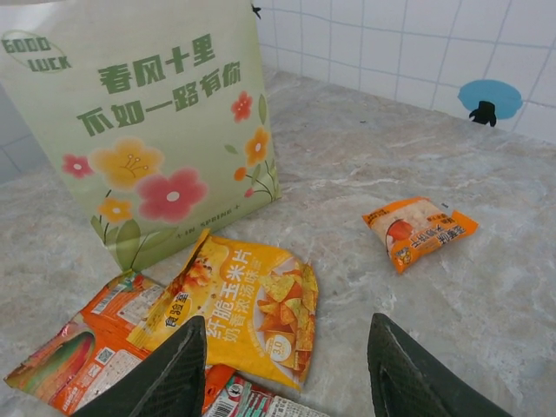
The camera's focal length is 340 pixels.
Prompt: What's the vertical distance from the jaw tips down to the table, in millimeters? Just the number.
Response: 201

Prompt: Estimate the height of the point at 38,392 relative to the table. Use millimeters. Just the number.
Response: 23

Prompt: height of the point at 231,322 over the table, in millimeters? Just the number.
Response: 28

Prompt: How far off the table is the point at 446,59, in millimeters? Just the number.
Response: 74

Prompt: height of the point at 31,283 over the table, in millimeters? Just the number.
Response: 0

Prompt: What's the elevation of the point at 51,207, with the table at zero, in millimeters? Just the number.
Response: 0

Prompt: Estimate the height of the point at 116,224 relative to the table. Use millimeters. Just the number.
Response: 79

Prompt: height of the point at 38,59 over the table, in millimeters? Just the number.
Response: 232

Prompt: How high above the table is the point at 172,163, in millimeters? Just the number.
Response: 127

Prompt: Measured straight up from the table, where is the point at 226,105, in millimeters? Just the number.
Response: 159

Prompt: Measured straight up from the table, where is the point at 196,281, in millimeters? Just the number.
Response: 42

